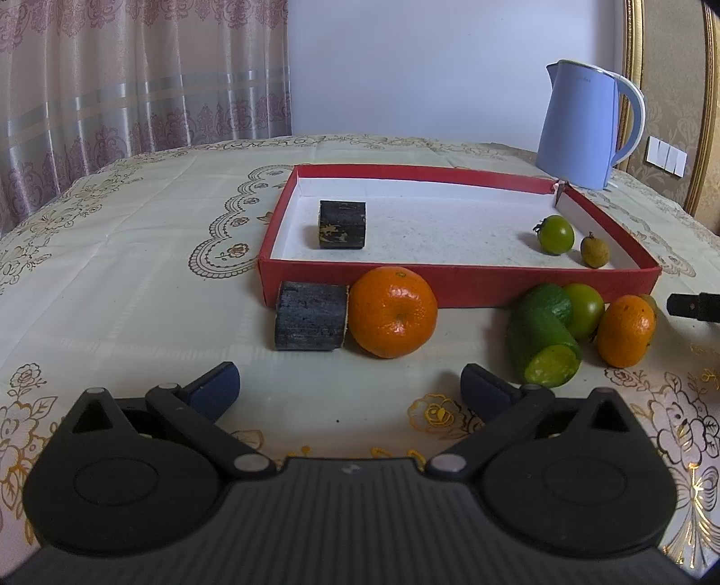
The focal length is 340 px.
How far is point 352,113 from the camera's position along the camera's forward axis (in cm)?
114.6

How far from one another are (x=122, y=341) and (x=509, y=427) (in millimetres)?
197

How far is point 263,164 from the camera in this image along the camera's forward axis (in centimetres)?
45.1

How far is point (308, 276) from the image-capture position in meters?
0.18

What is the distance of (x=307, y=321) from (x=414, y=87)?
115.1 centimetres

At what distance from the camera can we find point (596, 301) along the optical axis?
6.39 inches

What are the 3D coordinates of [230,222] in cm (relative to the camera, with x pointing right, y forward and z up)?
(-11.1, 29.1, 5.8)

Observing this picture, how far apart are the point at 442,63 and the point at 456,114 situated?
193mm

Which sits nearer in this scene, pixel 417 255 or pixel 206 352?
pixel 206 352

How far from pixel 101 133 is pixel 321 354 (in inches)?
33.92

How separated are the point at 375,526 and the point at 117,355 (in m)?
0.17

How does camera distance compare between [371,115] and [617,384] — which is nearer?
[617,384]

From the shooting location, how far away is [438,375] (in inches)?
6.11

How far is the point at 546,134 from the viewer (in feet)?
1.62

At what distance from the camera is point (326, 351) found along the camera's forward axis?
16.8 cm

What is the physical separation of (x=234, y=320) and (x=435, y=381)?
0.12 m

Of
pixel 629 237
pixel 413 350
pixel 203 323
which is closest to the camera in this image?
pixel 413 350

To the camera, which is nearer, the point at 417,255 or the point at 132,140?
the point at 417,255

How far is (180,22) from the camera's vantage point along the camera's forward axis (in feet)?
2.05

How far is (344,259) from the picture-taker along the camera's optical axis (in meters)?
0.24

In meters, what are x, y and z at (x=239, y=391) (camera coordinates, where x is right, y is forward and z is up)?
(-0.052, 0.144, -0.049)

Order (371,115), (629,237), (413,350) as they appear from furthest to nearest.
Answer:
(371,115) > (629,237) > (413,350)

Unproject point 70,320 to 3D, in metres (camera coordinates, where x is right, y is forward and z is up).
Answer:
(-0.197, 0.172, -0.024)
